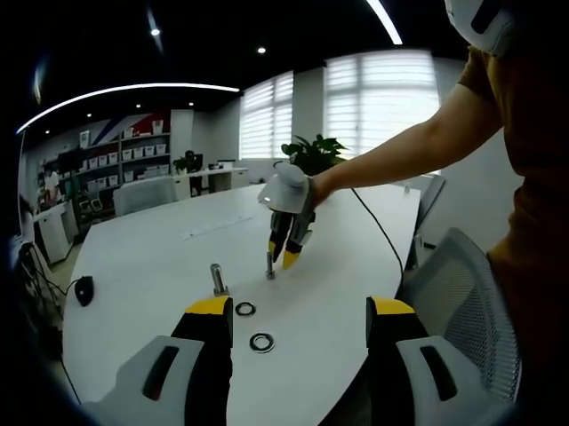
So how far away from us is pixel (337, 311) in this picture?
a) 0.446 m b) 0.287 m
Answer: b
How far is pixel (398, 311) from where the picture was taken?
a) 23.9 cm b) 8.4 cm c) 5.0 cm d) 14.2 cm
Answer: b
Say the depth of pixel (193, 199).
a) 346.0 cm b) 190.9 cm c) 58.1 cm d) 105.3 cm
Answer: d
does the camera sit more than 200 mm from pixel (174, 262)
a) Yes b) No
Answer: a
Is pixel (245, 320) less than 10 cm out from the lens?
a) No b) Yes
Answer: a
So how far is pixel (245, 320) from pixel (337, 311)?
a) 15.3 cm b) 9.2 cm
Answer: a
